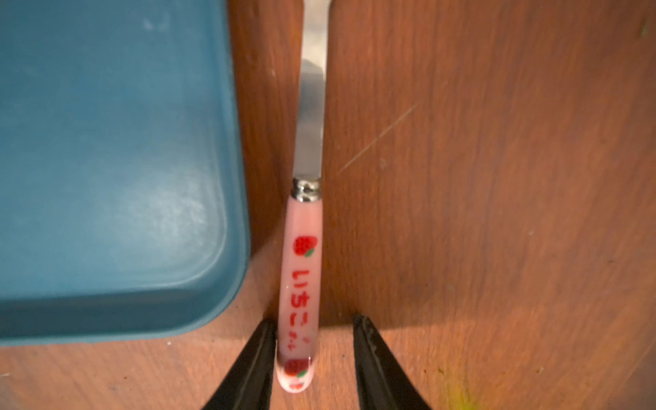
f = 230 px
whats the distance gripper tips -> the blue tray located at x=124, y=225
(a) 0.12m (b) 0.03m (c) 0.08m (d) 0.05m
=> (c) 0.08m
